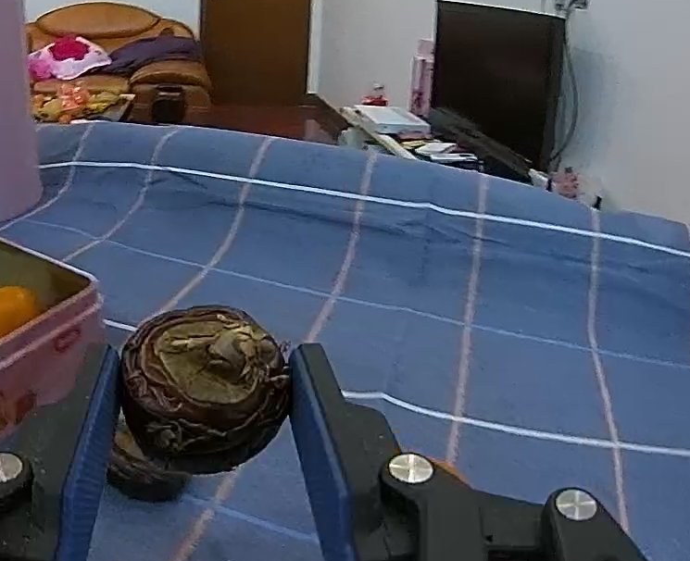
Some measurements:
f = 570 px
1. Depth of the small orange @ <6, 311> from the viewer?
0.251 metres
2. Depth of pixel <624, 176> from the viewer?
1.407 metres
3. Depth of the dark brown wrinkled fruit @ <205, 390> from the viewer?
0.107 metres
